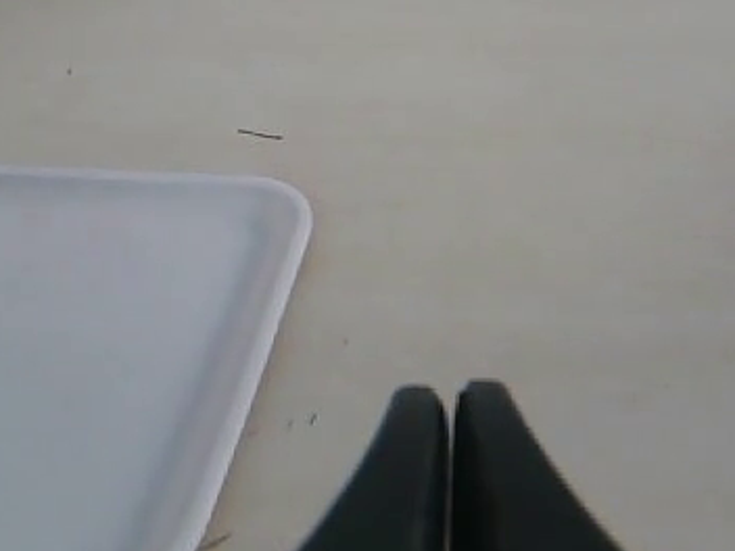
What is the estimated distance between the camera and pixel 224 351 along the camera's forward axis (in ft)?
1.23

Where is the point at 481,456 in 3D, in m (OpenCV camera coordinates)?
(0.011, 0.017, 0.099)

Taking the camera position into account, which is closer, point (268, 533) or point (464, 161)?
point (268, 533)

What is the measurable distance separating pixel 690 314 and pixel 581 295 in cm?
4.0

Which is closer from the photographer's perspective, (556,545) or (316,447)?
(556,545)

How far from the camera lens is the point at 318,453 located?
337mm

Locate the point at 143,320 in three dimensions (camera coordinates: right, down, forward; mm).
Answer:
(-82, 16, 391)

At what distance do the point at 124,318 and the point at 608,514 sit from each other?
190mm

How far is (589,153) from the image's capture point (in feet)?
1.47

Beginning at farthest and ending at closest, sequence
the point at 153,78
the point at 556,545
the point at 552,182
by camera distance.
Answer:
the point at 153,78, the point at 552,182, the point at 556,545

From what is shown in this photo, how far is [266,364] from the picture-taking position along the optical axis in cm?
36.8

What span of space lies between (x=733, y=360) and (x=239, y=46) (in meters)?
0.31

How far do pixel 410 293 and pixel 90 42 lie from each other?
0.884 ft

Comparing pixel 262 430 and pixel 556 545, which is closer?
pixel 556 545

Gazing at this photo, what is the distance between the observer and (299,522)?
318 millimetres

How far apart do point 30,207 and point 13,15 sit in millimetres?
193

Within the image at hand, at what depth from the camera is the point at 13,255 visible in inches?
16.75

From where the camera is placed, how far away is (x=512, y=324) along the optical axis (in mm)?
373

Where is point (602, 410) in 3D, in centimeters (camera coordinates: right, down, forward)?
(7.7, 4.4, 34.0)

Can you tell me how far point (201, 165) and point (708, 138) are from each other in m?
0.23

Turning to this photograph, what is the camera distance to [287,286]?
393 millimetres

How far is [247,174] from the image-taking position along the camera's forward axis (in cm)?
45.6

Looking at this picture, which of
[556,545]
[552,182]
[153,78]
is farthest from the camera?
[153,78]
